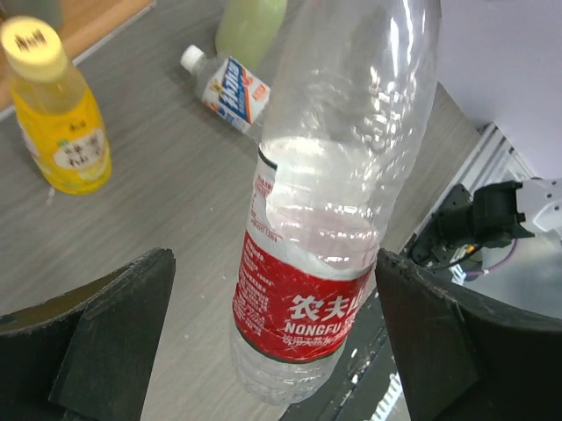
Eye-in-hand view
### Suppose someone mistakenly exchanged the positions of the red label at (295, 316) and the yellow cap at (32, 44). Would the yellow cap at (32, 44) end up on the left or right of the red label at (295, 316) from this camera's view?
right

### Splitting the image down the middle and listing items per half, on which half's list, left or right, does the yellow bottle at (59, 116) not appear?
right

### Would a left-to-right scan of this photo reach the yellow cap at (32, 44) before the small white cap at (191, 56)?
yes

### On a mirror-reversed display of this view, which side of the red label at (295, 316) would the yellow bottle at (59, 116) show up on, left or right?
right

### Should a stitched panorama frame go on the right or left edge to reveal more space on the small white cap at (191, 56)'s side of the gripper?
left

